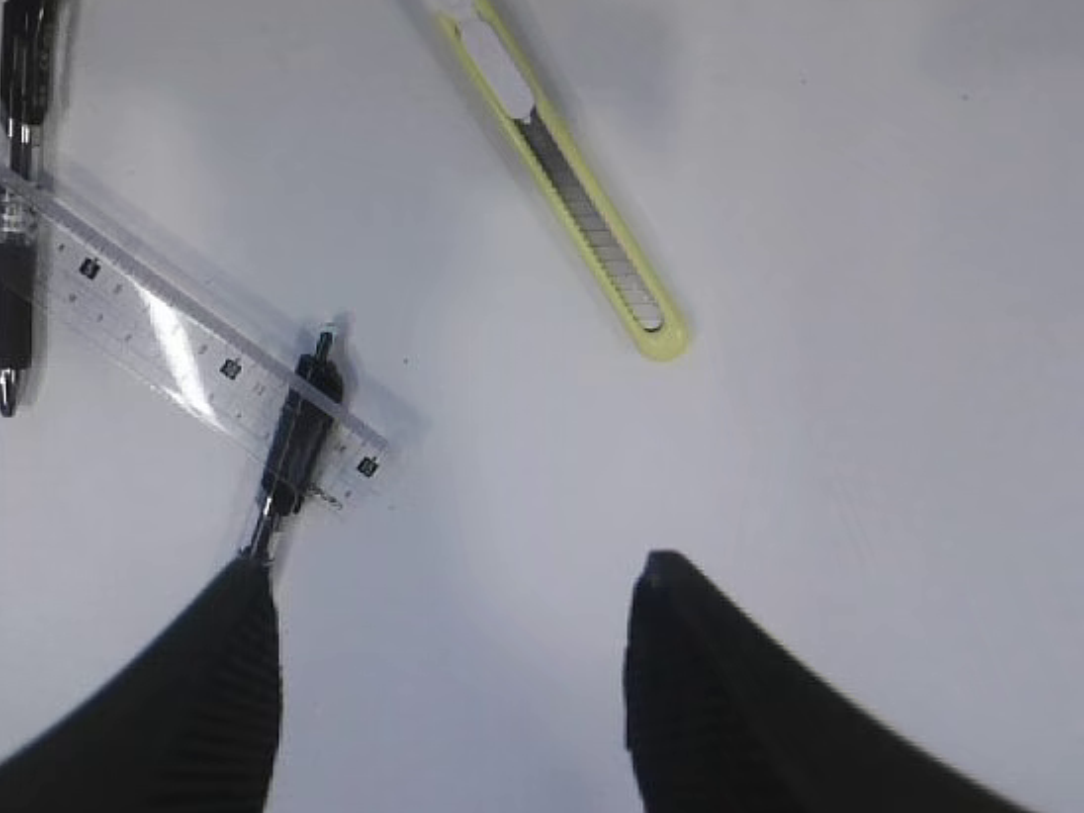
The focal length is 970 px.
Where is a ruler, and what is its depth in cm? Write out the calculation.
Position in the image: (105, 283)
Opposite edges: (121, 365), (186, 275)
Size in pixels = sqrt((186 - 121)^2 + (365 - 275)^2) = 111 px
Real size: about 3.3 cm
Distance = focal length * real size / size in pixels = 970 * 3.3 / 111 = 28.8 cm
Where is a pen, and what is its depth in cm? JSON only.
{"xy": [8, 254], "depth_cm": 28.6}
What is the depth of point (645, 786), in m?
0.111
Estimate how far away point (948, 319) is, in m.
0.277
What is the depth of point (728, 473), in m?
0.292
